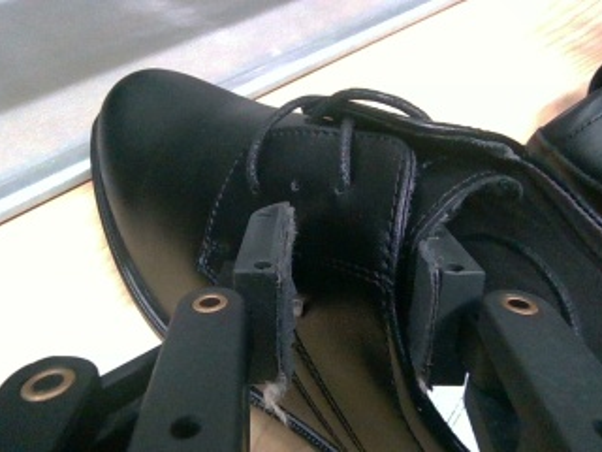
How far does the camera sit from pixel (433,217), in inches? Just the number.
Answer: 3
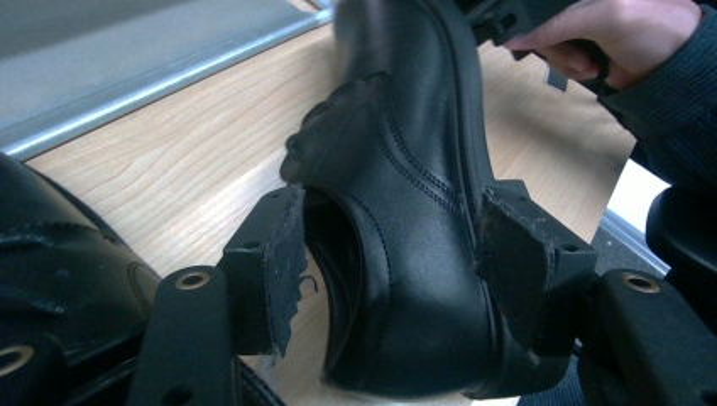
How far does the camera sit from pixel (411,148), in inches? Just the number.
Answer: 6
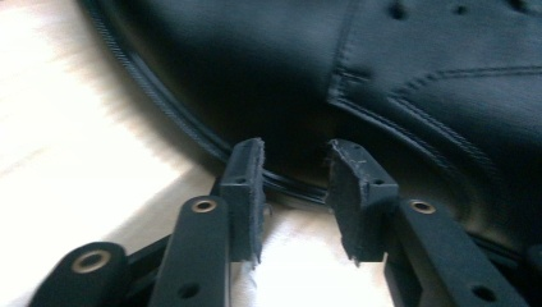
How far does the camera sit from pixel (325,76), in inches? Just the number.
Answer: 4
